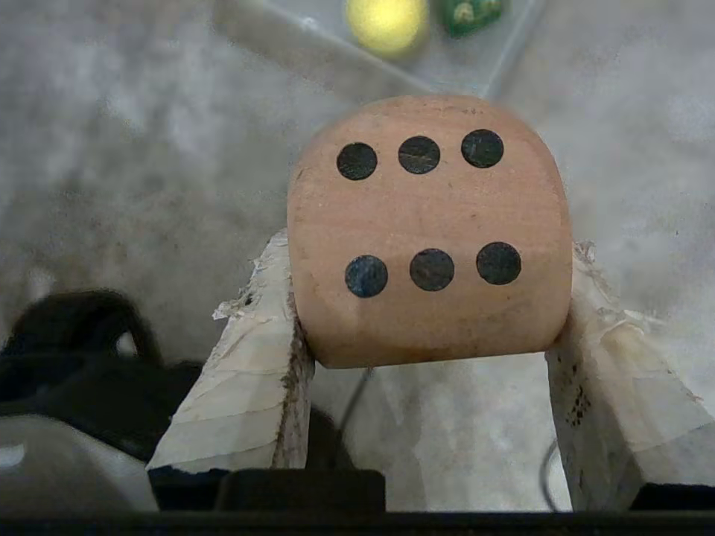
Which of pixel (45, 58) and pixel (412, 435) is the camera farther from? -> pixel (412, 435)
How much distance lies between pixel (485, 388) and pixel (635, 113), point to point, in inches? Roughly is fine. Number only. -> 12
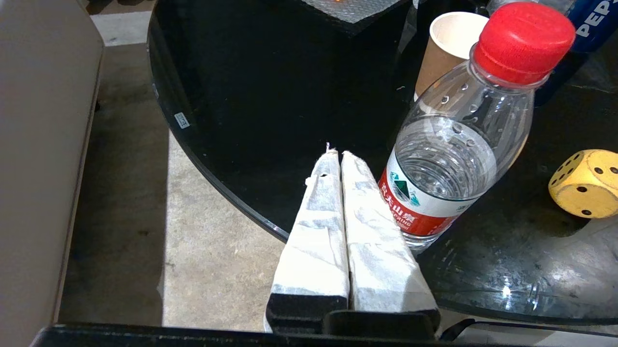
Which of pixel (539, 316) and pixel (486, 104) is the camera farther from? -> pixel (539, 316)
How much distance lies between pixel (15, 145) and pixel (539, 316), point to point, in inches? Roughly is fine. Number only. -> 27
